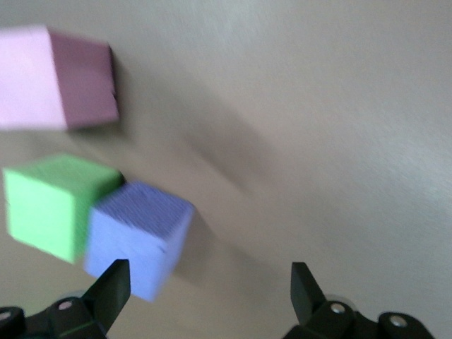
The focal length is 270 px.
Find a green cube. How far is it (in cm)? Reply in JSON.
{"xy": [53, 205], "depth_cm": 20.2}
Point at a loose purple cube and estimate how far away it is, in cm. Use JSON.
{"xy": [139, 236], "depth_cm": 19.5}
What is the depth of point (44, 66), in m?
0.173
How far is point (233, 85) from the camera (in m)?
0.211
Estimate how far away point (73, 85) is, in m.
0.187
